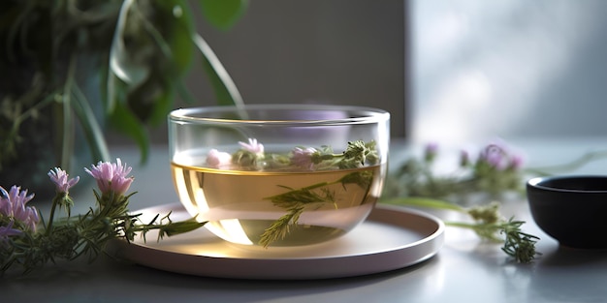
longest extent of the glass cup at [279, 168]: 97 millimetres
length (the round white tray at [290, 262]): 152 millimetres
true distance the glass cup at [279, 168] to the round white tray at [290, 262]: 47 millimetres
